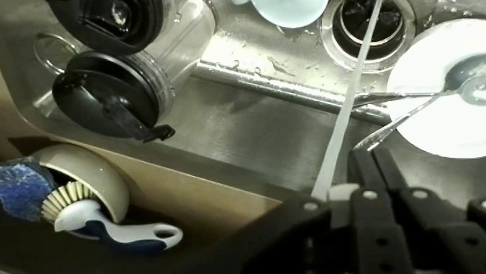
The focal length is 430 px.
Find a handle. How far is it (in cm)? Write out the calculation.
Pixel: (138, 238)
Edge pixels: (61, 211), (174, 245)
Apparent size = √((174 - 61)² + (245 - 211)²) = 118 px
Physical size ≈ 13.1 cm
Distance = focal length × physical size / apparent size = 430 × 13.1 / 118 = 47.7 cm
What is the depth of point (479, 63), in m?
0.474
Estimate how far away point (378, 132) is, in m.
0.547
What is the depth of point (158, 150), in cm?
49.9
